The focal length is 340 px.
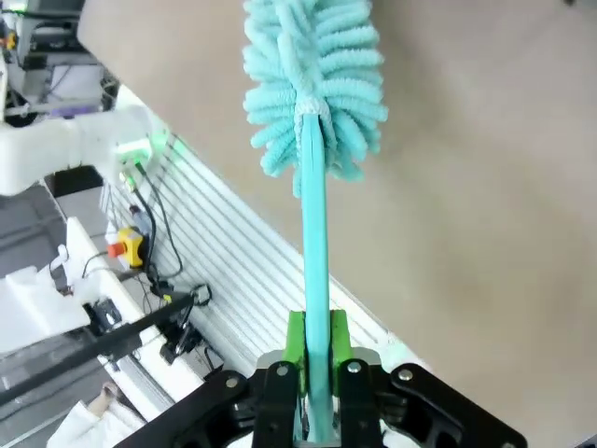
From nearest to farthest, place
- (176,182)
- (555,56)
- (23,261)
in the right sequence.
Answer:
(555,56) < (176,182) < (23,261)

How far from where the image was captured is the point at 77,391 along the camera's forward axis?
1636mm

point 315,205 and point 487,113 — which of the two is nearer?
point 315,205

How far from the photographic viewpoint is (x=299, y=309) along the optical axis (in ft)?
2.080

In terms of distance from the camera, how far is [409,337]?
1.200ft

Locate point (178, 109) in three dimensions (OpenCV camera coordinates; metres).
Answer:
(-0.171, -0.191, 0.484)

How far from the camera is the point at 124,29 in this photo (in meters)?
0.522

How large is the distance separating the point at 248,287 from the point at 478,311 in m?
0.482

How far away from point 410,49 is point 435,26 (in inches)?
1.33

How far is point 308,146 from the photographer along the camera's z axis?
5.04 inches

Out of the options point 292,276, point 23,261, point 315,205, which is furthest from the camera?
point 23,261

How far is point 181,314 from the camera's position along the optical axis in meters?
0.682

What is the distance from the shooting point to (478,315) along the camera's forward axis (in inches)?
12.11

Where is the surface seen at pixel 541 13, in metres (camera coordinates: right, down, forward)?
(0.213, -0.186, 0.183)

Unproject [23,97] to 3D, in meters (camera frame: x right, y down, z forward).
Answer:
(-1.580, -0.811, 1.464)

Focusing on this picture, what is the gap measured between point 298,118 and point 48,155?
24.24 inches

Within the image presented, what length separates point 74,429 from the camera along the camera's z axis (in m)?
1.095

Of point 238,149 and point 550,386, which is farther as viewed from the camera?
point 238,149

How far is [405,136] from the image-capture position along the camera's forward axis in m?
0.303

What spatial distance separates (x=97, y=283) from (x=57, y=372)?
52.3 centimetres

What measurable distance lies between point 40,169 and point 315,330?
2.085 feet

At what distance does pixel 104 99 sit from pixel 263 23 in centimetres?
255.8

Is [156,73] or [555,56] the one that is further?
[156,73]
